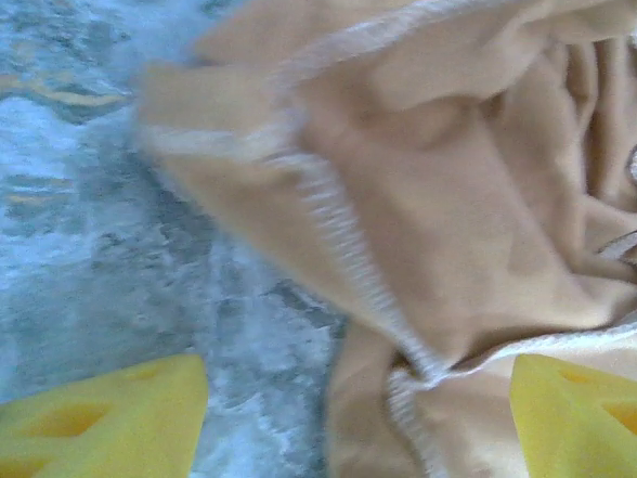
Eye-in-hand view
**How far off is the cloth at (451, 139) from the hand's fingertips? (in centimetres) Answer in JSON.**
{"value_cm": 6.7}

